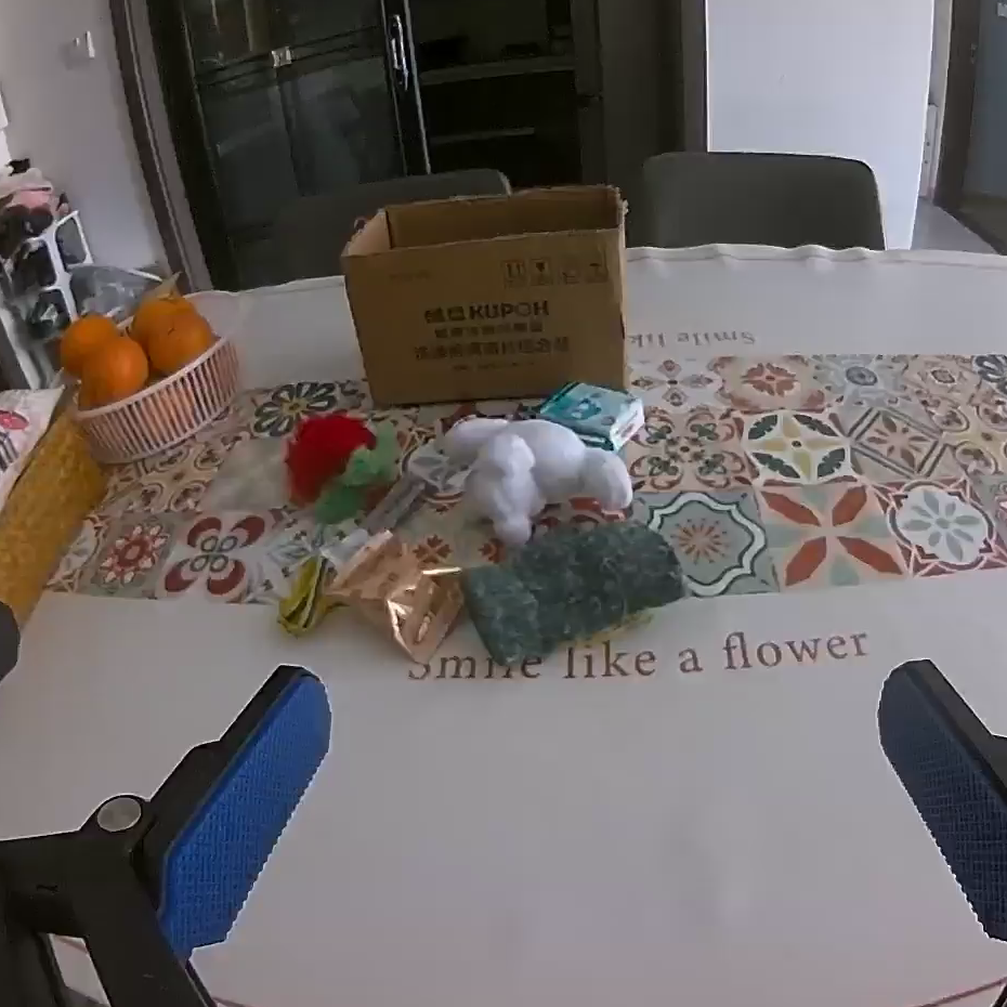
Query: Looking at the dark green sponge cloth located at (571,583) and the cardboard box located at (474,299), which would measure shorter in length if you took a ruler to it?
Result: the dark green sponge cloth
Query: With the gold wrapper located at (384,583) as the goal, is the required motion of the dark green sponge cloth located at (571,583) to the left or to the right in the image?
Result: left
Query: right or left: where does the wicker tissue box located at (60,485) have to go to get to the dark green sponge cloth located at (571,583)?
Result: right
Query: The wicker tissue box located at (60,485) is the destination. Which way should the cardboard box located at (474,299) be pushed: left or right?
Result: left
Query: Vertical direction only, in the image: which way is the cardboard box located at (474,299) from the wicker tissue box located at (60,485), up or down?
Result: up
